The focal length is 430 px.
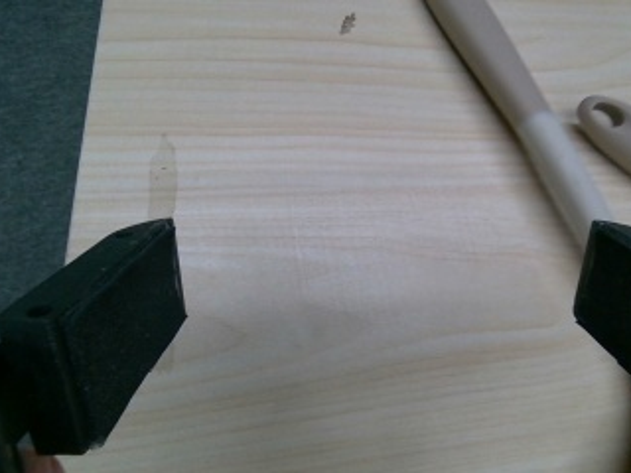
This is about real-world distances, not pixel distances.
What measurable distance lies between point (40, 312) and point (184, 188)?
0.102 m

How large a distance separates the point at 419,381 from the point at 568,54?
18.5 cm

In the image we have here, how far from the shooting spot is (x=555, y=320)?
0.501ft

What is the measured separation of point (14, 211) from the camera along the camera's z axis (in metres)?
0.648

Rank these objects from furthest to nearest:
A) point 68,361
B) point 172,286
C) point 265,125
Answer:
point 265,125 > point 172,286 > point 68,361

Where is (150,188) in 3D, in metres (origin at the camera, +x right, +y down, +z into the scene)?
(-0.060, -0.018, 0.162)

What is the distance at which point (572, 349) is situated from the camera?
149mm

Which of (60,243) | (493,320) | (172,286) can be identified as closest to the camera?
(172,286)

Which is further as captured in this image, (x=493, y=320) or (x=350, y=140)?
(x=350, y=140)

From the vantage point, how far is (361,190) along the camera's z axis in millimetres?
169

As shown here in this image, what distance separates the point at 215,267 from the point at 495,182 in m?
0.118

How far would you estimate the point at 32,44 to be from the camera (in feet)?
2.527

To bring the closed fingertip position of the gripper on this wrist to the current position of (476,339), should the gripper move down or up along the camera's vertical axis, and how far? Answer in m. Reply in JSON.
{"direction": "down", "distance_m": 0.030}

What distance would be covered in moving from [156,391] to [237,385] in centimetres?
2.4

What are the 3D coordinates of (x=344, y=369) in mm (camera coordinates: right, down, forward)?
(10, 44, 141)

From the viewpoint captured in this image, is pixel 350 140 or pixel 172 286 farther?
pixel 350 140

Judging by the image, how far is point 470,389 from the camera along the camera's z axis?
14.1 cm

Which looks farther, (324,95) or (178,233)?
(324,95)

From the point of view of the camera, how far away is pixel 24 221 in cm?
64.3

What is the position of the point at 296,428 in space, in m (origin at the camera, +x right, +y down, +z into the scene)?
(-0.005, 0.060, 0.133)

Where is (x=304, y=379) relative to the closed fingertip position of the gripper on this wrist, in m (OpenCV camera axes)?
(-0.022, 0.040, 0.027)

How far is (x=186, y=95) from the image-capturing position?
179 mm

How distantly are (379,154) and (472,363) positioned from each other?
8.9 cm

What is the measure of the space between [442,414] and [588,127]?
0.140 metres

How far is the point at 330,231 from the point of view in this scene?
160mm

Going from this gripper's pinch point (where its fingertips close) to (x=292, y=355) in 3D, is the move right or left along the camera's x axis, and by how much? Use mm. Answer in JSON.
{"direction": "left", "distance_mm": 26}

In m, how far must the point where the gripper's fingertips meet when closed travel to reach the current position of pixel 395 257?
0.048
